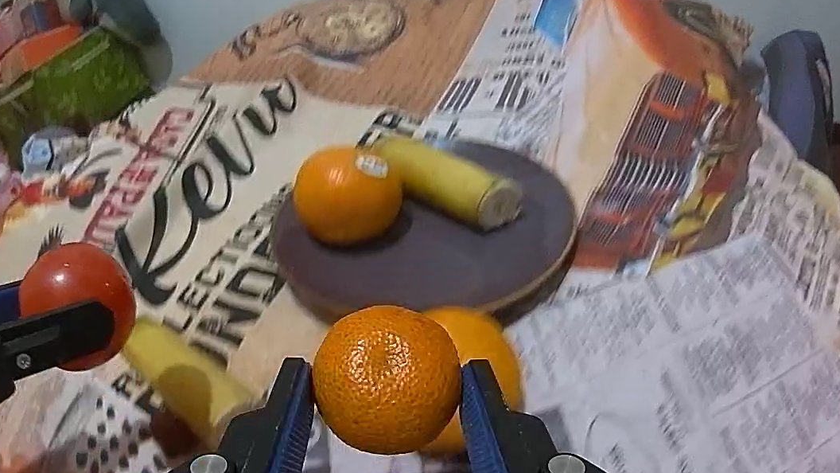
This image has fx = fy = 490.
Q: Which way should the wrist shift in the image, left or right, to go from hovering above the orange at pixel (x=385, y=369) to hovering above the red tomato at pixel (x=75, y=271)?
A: left
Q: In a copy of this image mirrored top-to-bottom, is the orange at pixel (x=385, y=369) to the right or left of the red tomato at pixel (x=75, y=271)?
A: right
